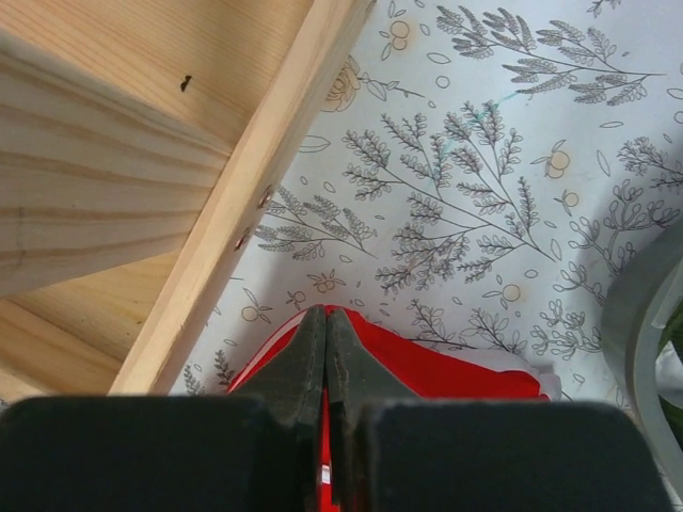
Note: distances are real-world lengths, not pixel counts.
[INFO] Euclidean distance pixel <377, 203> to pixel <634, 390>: 5.3 inches
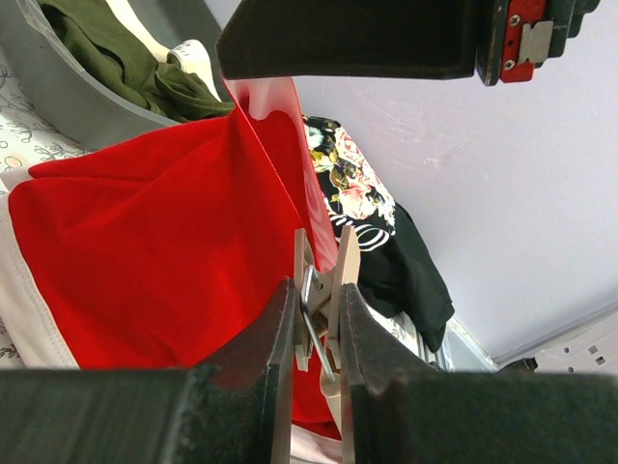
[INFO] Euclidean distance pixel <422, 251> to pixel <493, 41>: 22.6 inches
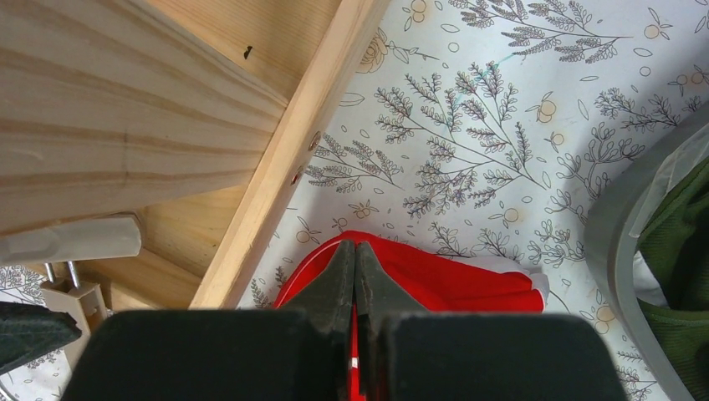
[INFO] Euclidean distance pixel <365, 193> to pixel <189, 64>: 6.2 inches
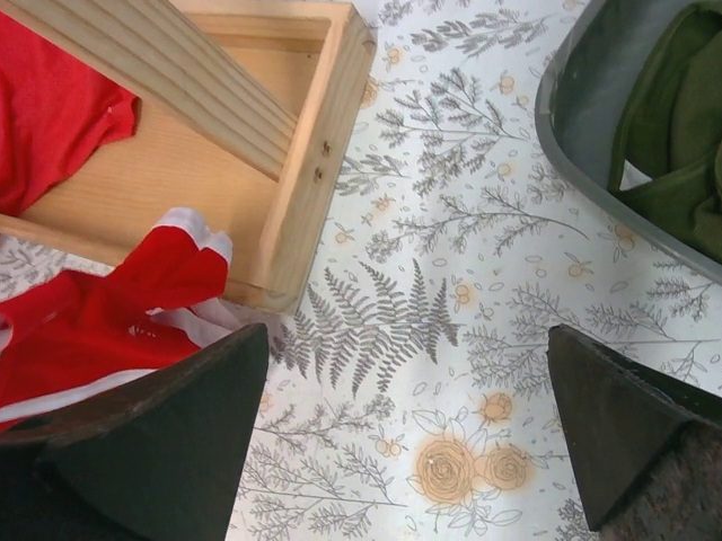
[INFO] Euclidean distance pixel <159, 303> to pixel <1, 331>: 3.2 inches
